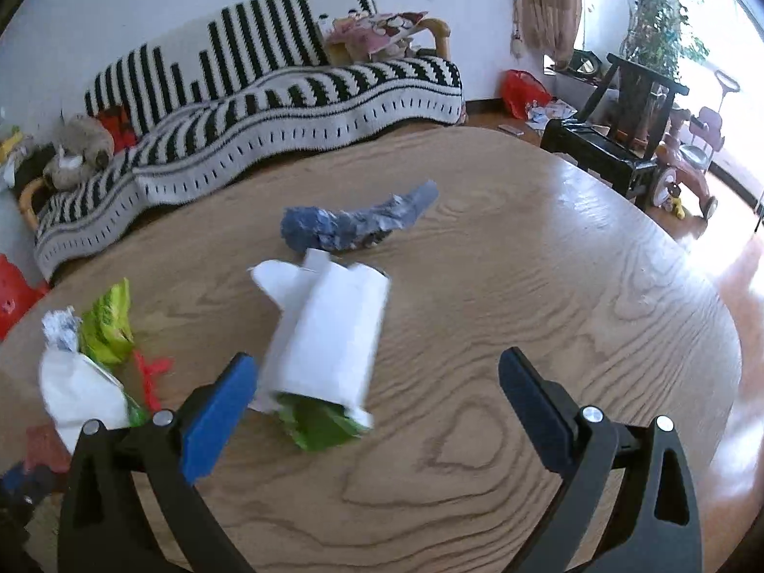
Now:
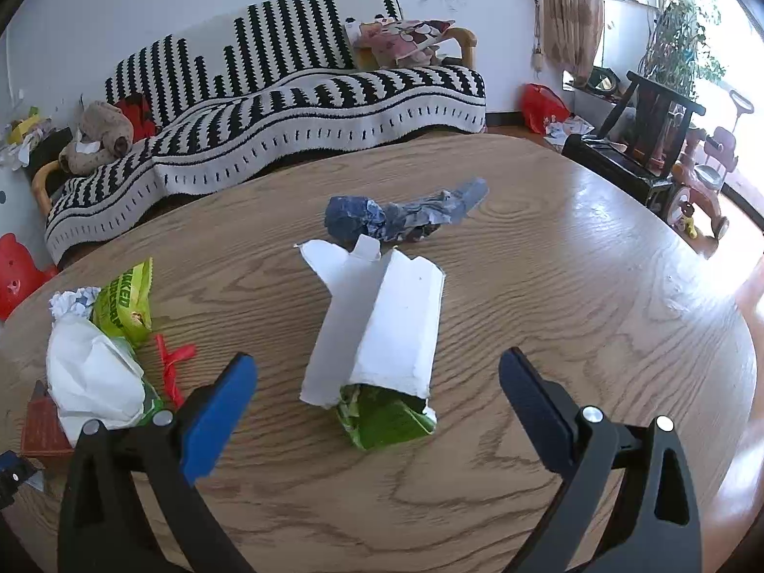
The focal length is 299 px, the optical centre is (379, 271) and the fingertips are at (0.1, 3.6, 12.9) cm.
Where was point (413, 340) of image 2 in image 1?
[341, 350]
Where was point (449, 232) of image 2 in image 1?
[404, 236]
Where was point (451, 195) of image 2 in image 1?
[401, 201]
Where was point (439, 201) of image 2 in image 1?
[389, 208]
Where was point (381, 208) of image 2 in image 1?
[333, 218]
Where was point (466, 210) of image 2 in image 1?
[417, 213]
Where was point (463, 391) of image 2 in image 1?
[407, 398]
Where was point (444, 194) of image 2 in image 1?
[394, 200]
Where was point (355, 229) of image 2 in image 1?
[308, 240]
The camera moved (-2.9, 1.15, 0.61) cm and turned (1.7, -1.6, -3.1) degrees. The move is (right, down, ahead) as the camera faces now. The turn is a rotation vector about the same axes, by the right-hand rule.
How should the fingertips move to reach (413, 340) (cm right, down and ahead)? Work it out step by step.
Same point in image 1: (341, 350)
Lens distortion: small
Without the rotation = (341, 350) rotated by (-1.7, 1.6, 3.1) degrees = (345, 357)
Shift in x = 345 - 413 = -68 px
Pixels from centre = 345 - 379 = -34 px
Depth = (focal length × move right - pixels from centre × move ahead) / shift = (299 × (-2.9) - (-34) × 0.61) / (-68) = (-867.1 - (-20.74)) / (-68) = -846.36 / (-68) = 12.4 cm
Right of the camera = (x - centre x) × depth / focal length = (413 - 379) × 12.4 / 299 = 1.4 cm
Down from the camera = (y - centre y) × depth / focal length = (340 - 271) × 12.4 / 299 = 2.9 cm
From the fingertips = (right, down, depth) - fingertips = (1.4, 2.9, 12.4) - (0.1, 3.6, 12.9) = (1.3, -0.7, -0.5) cm
Would the fingertips close on that exact spot? yes
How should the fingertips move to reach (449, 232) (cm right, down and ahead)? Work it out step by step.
Same point in image 1: (404, 236)
Lens distortion: small
Without the rotation = (404, 236) rotated by (-1.7, 1.6, 3.1) degrees = (414, 247)
Shift in x = 414 - 449 = -35 px
Pixels from centre = 414 - 379 = 35 px
Depth = (focal length × move right - pixels from centre × move ahead) / shift = (299 × (-2.9) - 35 × 0.61) / (-35) = (-867.1 - 21.35) / (-35) = -888.45 / (-35) = 25.4 cm
Right of the camera ≈ 6.1 cm
Down from the camera ≈ -3.4 cm
From the fingertips = (right, down, depth) - fingertips = (6.1, -3.4, 25.4) - (0.1, 3.6, 12.9) = (6.0, -7.0, 12.5) cm
Would the fingertips close on that exact spot? no
